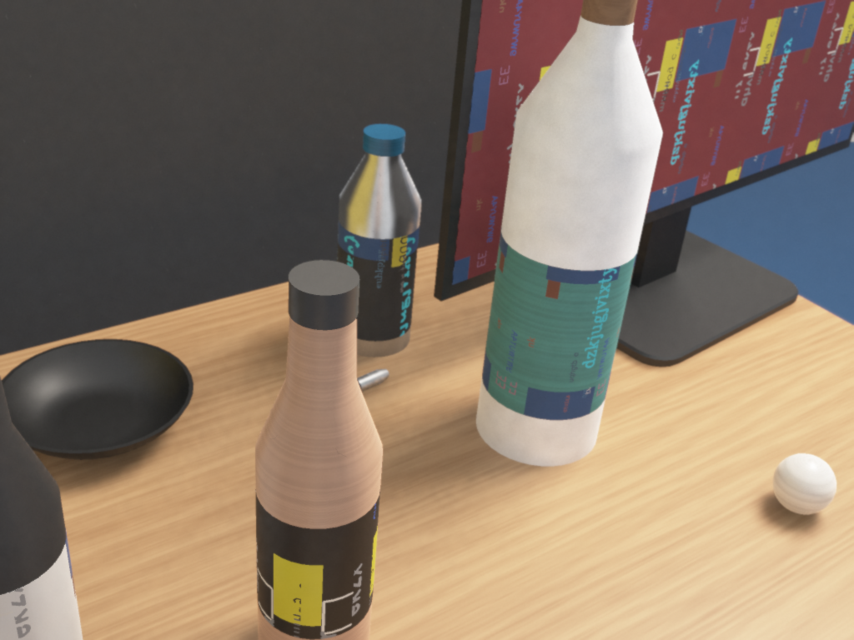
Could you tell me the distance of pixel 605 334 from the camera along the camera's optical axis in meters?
0.64

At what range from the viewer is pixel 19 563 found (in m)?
0.41

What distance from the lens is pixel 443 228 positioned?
673 mm

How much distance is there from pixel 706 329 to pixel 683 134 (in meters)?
0.16

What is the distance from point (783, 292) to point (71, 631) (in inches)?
26.88

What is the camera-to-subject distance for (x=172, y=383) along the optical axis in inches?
27.80

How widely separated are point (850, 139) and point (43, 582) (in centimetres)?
89.3

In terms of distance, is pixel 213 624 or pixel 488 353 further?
pixel 488 353

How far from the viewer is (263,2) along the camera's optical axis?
35.48 inches

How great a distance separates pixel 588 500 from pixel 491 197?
0.21m

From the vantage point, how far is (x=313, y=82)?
3.186 ft

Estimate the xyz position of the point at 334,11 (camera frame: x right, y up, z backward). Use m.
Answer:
(-0.088, 0.293, -0.947)

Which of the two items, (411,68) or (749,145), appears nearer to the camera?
(749,145)

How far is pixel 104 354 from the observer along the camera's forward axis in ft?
2.37

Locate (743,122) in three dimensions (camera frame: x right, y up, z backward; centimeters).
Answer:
(27.3, 17.1, -86.1)

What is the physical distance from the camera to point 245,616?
1.826 ft
